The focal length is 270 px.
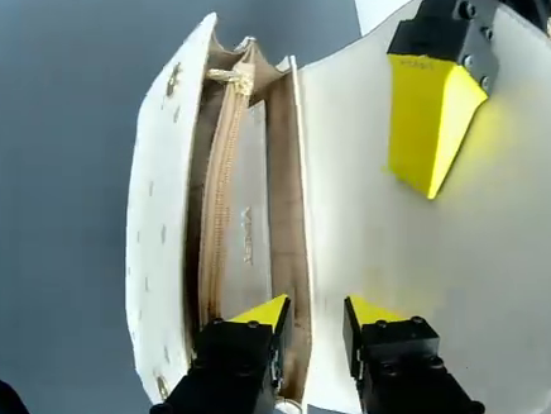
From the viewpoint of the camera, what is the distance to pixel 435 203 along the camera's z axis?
0.074 meters

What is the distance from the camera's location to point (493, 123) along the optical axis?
0.179ft

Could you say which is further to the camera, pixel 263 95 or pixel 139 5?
pixel 139 5

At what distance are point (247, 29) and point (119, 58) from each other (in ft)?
0.512

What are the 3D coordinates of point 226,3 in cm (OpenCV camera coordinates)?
(-7.3, -25.0, 26.0)

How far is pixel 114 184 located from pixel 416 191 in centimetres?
21.5

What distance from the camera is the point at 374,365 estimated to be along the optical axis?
0.064 m

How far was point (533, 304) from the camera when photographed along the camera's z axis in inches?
1.61

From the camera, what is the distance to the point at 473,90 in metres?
0.053

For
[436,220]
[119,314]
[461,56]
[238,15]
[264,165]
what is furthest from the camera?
[238,15]

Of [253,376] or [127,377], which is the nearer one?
[253,376]

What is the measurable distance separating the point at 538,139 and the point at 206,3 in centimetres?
34.3

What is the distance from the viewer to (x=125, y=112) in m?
0.201

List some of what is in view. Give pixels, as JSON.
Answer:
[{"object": "zipper", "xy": [223, 199]}]

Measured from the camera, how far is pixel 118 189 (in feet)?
0.639

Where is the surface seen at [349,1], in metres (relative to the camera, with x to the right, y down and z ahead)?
(0.126, -0.396, 0.390)

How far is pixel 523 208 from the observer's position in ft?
0.154

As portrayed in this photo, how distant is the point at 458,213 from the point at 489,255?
0.017m
